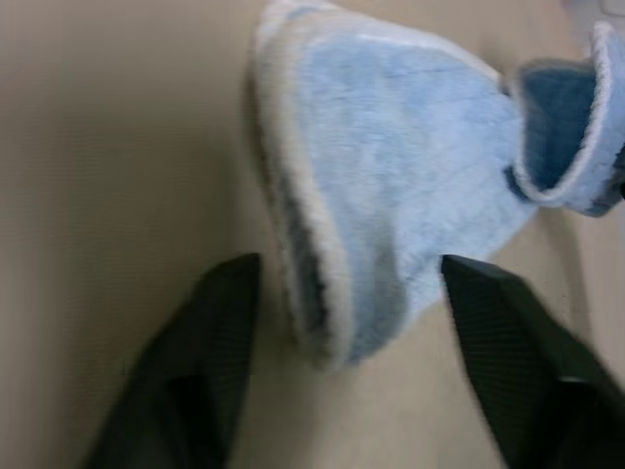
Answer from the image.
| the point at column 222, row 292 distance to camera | 8 centimeters |
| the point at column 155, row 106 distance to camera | 10 centimeters |
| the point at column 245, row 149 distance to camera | 11 centimeters |
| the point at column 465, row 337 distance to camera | 9 centimeters |
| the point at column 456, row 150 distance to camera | 17 centimeters |
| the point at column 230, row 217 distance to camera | 10 centimeters |
